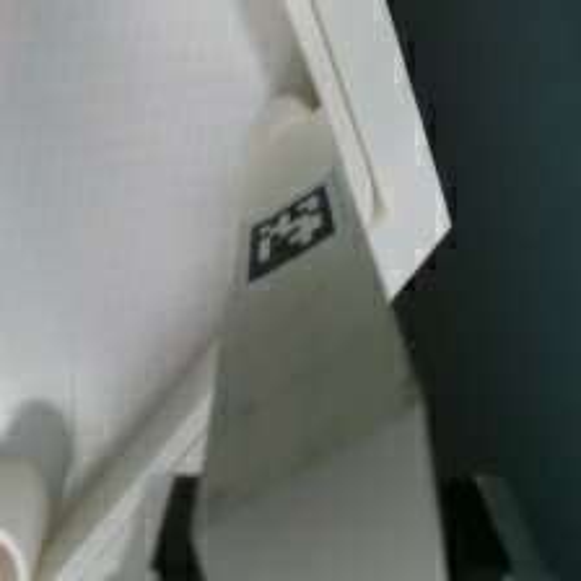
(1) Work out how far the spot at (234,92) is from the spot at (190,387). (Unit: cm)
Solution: 7.7 centimetres
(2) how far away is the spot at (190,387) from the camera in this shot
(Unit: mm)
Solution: 186 millimetres
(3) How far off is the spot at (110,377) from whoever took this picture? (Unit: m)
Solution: 0.191 metres
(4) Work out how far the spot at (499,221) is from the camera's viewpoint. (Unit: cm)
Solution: 20.1 centimetres
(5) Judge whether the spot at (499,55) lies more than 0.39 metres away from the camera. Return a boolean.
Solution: False
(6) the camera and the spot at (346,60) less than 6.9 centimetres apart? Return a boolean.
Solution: False
